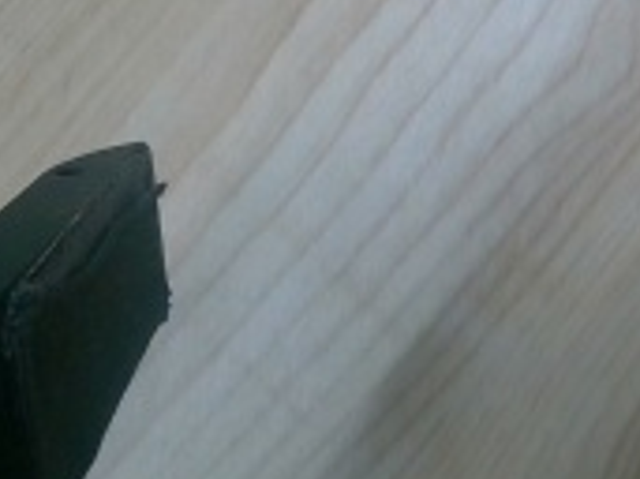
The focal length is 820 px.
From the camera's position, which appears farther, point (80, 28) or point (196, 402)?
point (80, 28)

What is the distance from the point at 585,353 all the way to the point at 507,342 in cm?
1.3

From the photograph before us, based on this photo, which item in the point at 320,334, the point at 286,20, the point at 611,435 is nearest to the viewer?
the point at 611,435

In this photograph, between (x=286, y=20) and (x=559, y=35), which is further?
(x=286, y=20)

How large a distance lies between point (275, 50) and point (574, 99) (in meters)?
0.062

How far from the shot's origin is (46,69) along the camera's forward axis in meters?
0.185

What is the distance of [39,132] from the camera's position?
181 millimetres

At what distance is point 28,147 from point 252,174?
0.175 feet

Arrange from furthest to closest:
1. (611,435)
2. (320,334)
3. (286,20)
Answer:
(286,20)
(320,334)
(611,435)

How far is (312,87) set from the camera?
0.161 m

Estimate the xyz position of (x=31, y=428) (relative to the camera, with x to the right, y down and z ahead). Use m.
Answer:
(-0.025, 0.016, 0.075)

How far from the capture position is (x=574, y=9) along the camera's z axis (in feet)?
0.479

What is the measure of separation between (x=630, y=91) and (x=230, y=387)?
8.9 cm

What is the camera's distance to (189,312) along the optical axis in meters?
0.157

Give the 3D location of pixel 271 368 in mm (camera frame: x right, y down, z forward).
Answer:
(-8, 23, 149)

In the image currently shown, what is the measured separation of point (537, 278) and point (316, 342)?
4.1 centimetres

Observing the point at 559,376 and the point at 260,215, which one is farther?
the point at 260,215

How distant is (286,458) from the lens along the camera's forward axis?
14.4 centimetres

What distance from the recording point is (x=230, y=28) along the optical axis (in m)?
0.172

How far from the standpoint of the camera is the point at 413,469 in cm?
13.6

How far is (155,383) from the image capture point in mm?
156

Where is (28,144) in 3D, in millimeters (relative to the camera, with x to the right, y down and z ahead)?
(-62, -21, 181)

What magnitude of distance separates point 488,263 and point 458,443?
0.101 ft
